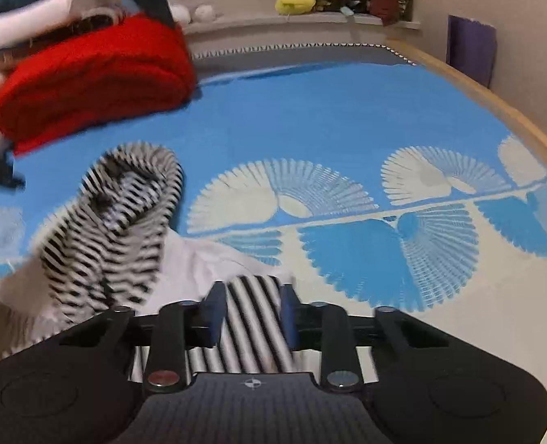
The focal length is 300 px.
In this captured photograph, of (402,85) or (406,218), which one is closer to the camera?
(406,218)

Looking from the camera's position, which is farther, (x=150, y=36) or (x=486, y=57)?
(x=486, y=57)

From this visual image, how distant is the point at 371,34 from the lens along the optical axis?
1064 mm

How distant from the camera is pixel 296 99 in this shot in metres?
0.693

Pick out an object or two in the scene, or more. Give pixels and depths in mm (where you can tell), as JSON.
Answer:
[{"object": "hood", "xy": [122, 206], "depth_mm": 427}, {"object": "striped panel", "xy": [248, 324]}]

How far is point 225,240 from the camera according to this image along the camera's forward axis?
0.395 m

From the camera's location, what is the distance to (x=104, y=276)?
1.131ft

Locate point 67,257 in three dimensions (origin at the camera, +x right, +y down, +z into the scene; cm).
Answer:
(-29.4, 5.2, 36.5)

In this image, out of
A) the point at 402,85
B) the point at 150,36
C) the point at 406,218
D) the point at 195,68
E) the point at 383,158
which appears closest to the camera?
the point at 406,218

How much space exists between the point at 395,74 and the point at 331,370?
0.973 metres

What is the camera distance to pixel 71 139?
26.12 inches

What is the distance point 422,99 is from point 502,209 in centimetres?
41.3

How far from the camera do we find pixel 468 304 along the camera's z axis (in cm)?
29.8

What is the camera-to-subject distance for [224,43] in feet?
3.360

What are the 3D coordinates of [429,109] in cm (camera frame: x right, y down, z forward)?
(38.8, -27.4, 64.7)

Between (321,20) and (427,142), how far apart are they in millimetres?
806

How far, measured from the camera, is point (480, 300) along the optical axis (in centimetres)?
29.7

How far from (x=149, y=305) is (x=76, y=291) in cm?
11.5
